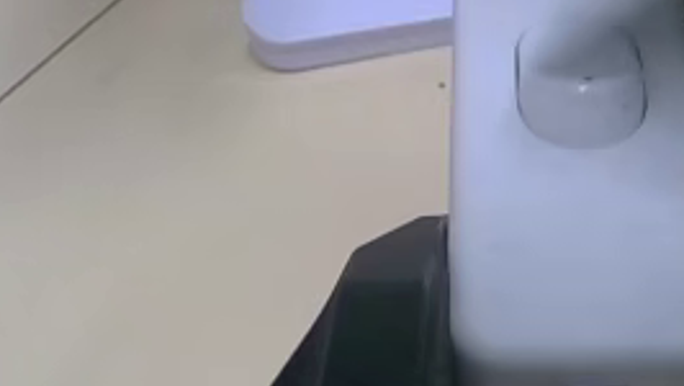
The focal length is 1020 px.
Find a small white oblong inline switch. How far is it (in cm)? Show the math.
Location: (579, 78)
Opposite edges: (518, 87), (644, 87)
Size in pixels = 644 - 518 = 126 px
Real size ≈ 1.1 cm
Depth = focal length · real size / size in pixels = 1020 · 1.1 / 126 = 8.9 cm
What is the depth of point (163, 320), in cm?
22.2
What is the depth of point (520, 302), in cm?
8.4
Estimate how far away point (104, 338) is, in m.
0.219
